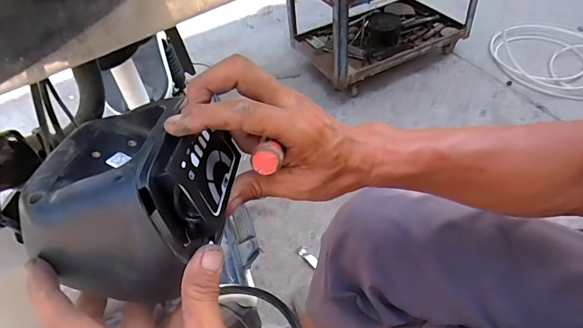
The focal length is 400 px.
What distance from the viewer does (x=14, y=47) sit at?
0.185m

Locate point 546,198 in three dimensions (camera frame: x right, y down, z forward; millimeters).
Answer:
(230, 31, 360)

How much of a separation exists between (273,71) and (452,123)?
816 mm

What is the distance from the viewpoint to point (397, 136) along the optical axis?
13.58 inches

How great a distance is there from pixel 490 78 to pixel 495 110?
7.16 inches

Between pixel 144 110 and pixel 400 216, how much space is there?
1.025 feet

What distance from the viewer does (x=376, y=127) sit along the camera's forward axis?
1.122ft

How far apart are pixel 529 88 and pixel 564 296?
4.486 ft

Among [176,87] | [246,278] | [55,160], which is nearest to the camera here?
[55,160]

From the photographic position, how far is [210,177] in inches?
10.66

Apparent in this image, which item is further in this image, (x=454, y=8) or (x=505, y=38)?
(x=454, y=8)

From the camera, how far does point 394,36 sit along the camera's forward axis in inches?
65.10

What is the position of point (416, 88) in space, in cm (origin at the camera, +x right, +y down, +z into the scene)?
(50.8, -30.9, 162.6)

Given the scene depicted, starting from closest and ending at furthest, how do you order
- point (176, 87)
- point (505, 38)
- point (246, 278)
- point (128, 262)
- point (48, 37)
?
point (48, 37), point (128, 262), point (246, 278), point (176, 87), point (505, 38)

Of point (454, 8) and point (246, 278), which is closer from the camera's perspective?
point (246, 278)

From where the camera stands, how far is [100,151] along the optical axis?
0.283 metres

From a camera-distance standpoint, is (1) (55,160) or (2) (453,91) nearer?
(1) (55,160)

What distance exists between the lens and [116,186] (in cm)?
22.6

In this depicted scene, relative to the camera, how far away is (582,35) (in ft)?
5.611

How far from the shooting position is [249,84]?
27.6cm

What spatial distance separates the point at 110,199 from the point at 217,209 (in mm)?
66

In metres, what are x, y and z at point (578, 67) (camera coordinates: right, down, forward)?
(1.147, -0.387, 1.592)

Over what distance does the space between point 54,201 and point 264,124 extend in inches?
5.32
